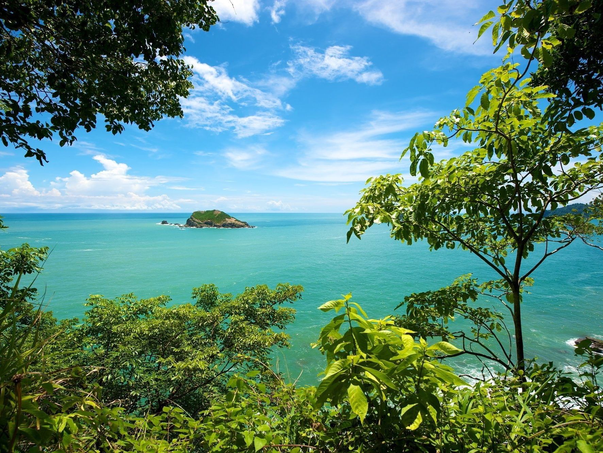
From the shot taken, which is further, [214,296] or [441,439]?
[214,296]

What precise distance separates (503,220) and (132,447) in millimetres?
4160

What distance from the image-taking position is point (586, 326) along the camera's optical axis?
890 inches

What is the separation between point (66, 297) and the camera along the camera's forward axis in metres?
29.6

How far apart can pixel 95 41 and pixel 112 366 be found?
8168 mm

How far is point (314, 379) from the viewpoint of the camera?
563 inches

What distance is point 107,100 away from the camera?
4.19 metres

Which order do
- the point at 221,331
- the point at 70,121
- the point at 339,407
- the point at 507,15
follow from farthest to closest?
the point at 221,331, the point at 70,121, the point at 339,407, the point at 507,15

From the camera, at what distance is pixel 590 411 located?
145cm

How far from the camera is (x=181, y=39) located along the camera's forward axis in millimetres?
4258

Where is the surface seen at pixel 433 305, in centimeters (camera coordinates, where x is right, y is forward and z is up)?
(192, 378, -115)

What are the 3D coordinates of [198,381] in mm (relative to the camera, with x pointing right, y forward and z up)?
(-3399, 8555, -5122)

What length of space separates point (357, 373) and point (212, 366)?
8.58 m

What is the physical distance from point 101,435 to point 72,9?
5.42 meters

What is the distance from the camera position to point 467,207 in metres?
3.41

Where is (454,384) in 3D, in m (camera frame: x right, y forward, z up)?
(0.78, 1.33, -0.80)

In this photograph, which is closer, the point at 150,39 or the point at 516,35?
the point at 516,35

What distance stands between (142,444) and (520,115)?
13.7 ft

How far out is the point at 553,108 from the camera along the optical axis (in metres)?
2.54

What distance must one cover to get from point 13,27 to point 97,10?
1.06 m

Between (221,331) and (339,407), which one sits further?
(221,331)

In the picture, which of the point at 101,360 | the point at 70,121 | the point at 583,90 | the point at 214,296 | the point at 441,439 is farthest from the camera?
the point at 214,296

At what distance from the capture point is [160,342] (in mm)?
8867
